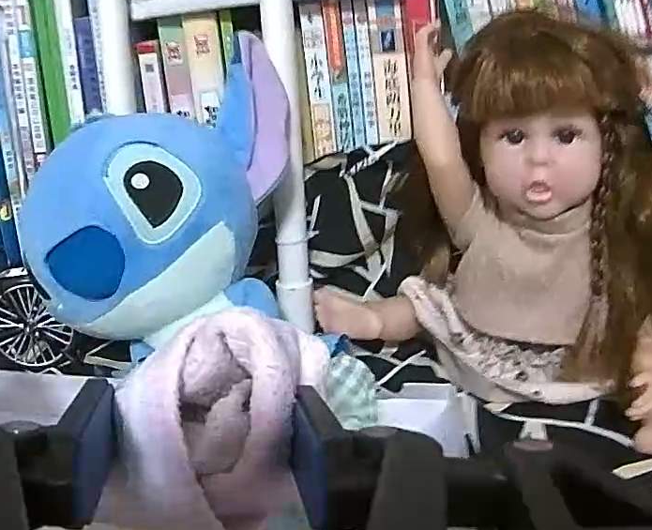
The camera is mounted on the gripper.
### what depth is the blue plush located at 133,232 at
About 34.4 centimeters.

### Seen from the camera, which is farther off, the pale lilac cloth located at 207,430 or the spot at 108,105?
The spot at 108,105.

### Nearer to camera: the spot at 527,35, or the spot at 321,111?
The spot at 527,35.

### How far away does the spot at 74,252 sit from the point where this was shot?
About 34.4 centimeters.

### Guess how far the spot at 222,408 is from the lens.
About 13.1 centimeters.

